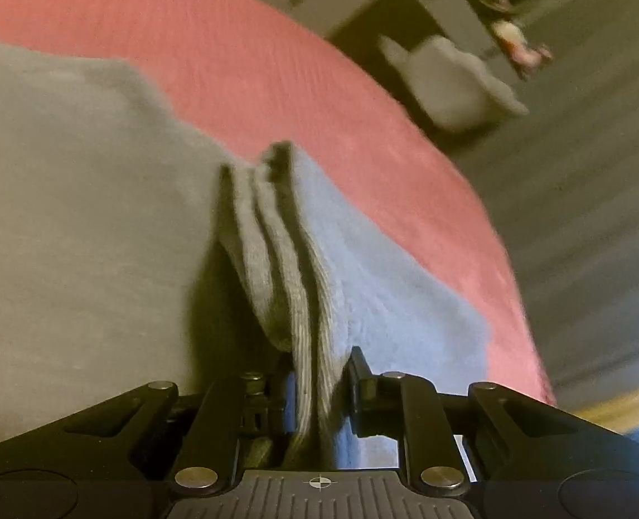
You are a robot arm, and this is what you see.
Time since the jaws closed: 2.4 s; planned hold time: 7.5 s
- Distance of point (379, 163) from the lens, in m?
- About 0.50 m
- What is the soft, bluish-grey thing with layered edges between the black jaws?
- A folded piece of cloth
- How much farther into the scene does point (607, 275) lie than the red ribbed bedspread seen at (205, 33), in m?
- About 0.86 m
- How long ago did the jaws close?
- The jaws closed 2.4 s ago.
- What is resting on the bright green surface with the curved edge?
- The surface with the curved edge is pinkish red, not green, and fabric is resting on it.
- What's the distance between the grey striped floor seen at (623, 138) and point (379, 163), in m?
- About 1.35 m
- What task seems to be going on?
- Folding or picking up fabric
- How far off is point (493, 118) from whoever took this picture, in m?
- About 1.48 m
